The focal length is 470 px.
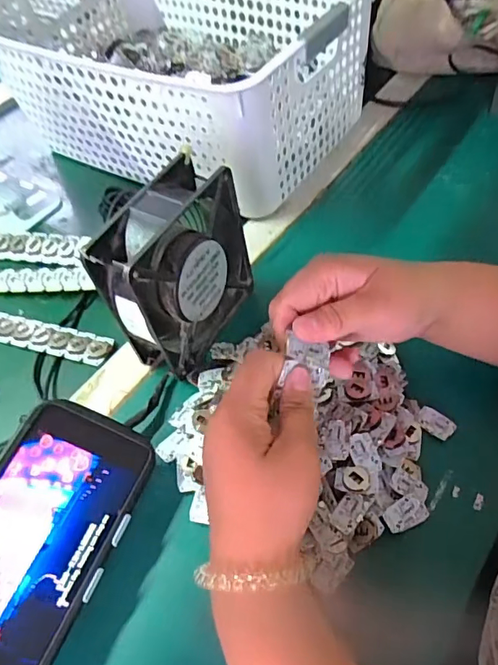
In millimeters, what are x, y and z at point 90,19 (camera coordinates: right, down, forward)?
(-171, -344, 698)

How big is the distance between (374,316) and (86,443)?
207mm

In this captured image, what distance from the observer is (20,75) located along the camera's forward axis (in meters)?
0.581

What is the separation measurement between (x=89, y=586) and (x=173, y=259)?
22.6cm

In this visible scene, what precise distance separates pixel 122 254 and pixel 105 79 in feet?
0.705

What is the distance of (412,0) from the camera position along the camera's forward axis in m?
0.580

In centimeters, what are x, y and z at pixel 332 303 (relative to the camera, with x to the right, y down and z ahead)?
(5.2, -1.3, 28.9)

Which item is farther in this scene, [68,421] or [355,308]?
[68,421]

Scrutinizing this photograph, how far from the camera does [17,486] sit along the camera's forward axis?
30.7 centimetres

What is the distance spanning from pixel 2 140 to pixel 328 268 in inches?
22.59

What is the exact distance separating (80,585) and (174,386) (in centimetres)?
16.8

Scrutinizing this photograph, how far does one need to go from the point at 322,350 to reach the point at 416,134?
0.403 metres

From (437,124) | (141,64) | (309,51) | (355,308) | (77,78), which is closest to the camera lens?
(355,308)

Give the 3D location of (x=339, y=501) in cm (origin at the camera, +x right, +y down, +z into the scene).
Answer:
(6.2, 11.5, 29.8)

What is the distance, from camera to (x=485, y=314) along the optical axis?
0.314 meters

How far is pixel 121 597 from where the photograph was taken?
29.6 centimetres

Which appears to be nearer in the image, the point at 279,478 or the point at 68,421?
the point at 279,478

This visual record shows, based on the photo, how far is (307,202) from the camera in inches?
21.43

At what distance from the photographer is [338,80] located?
556 millimetres

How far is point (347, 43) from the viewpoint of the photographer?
538mm

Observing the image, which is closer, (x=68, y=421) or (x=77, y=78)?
(x=68, y=421)

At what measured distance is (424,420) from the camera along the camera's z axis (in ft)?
1.140

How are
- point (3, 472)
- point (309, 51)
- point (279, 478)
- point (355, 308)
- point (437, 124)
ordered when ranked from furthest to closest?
point (437, 124) → point (309, 51) → point (3, 472) → point (355, 308) → point (279, 478)
